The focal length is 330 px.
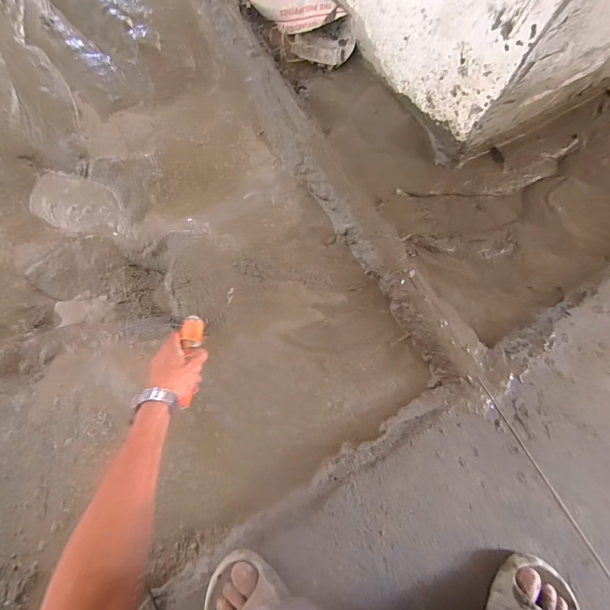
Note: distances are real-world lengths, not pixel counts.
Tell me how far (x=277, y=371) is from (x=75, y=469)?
1.172ft

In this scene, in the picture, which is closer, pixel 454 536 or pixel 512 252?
pixel 454 536

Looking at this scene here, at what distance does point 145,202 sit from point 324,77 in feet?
1.615

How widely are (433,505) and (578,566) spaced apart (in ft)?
0.696

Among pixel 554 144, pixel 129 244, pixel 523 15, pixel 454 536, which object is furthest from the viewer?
pixel 554 144

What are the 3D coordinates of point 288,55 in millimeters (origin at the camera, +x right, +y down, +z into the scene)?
(-42, -599, 763)

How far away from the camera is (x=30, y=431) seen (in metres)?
0.537

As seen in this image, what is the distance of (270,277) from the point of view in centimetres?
60.3

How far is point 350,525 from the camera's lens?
0.502 m

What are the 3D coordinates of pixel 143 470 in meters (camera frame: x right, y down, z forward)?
(-0.176, 0.176, 0.360)

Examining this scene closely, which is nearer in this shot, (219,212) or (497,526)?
(497,526)

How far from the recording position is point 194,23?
713 mm

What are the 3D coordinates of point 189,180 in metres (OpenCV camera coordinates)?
(-0.234, -0.252, 0.646)

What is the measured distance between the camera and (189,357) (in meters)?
0.473

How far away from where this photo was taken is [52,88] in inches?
26.84

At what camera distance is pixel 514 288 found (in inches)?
24.91

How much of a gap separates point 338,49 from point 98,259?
2.348ft

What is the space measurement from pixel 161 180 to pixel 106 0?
525 millimetres

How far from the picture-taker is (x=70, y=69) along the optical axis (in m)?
0.699

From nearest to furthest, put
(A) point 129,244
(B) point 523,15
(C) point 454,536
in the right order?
(B) point 523,15 → (C) point 454,536 → (A) point 129,244

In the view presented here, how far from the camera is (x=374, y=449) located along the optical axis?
53.3cm

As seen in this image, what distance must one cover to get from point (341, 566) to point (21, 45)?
120.3 cm

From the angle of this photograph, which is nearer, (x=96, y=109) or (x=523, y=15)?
(x=523, y=15)
